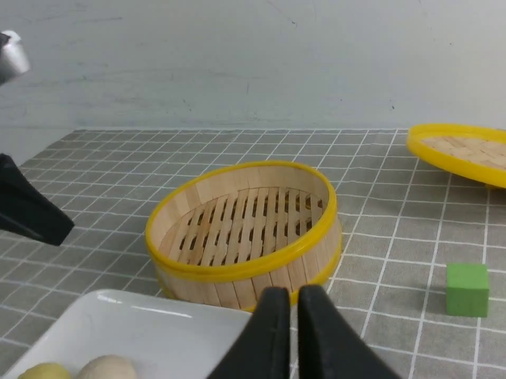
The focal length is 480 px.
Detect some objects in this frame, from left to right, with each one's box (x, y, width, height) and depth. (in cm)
- white tray: [4, 290, 246, 89], 47.6 cm
- round wooden basket: [145, 161, 197, 150], 57.5 cm
- green block: [446, 264, 44, 53], 42.1 cm

